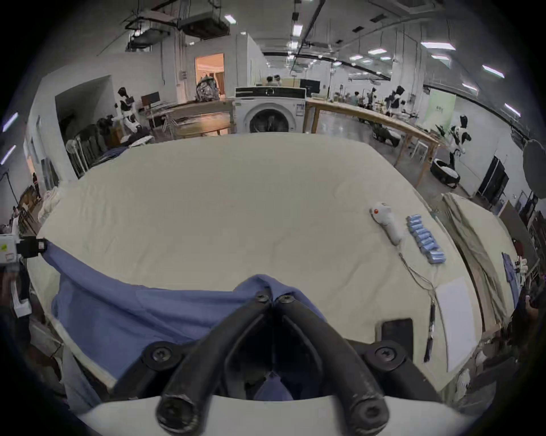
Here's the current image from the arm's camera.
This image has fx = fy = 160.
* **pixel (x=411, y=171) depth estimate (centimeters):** 208.5
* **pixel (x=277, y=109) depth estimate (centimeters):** 116.7
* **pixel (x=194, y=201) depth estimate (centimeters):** 41.1
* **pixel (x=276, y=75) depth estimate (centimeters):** 464.3
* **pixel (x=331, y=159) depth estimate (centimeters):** 61.3
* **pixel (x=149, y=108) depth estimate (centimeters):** 330.3
